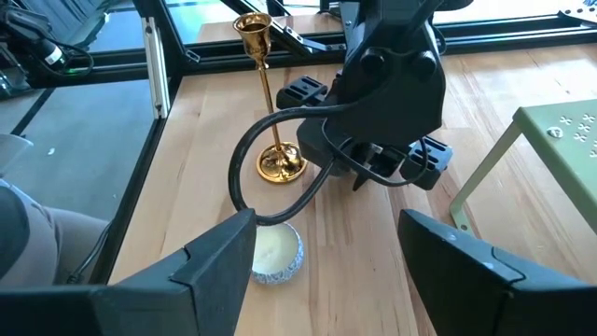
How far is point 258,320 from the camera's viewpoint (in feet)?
0.944

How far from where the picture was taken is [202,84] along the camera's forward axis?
1.705 ft

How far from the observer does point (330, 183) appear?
0.377 metres

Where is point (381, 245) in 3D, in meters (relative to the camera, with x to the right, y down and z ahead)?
(0.081, 0.082, 0.324)

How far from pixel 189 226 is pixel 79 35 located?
2724 millimetres

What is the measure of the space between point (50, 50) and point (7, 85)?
6.660 feet

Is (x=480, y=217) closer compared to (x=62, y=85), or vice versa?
(x=480, y=217)

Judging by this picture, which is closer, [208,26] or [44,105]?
[208,26]

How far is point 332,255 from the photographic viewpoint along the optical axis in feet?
1.053

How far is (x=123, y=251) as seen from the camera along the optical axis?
1.118ft

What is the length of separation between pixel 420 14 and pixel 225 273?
15.2cm

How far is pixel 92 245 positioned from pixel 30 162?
1629mm

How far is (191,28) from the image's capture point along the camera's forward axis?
62.3cm

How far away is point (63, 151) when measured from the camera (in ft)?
5.101

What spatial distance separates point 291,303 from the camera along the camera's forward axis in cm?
29.5

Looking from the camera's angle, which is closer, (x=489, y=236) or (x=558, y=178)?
(x=558, y=178)

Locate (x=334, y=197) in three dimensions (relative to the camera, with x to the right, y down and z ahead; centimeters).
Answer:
(3.5, 3.4, 36.4)
